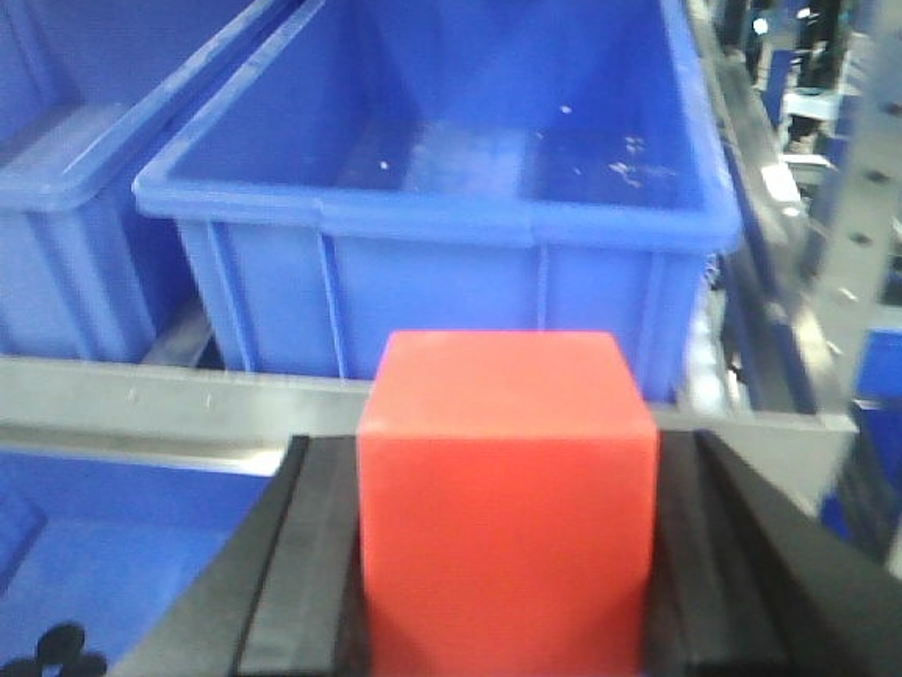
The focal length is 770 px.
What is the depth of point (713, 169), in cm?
50.6
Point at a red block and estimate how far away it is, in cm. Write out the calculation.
Location: (508, 443)
Edge pixels: (361, 505), (654, 505)
Size in the image = 654 − 361 = 293 px
Real size ≈ 3.2 cm
Distance from the camera = focal length × real size / size in the image = 770 × 3.2 / 293 = 8.4 cm
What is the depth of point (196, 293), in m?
0.622
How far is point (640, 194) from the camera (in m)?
0.811
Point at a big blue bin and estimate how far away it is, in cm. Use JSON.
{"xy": [446, 149], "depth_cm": 86.3}
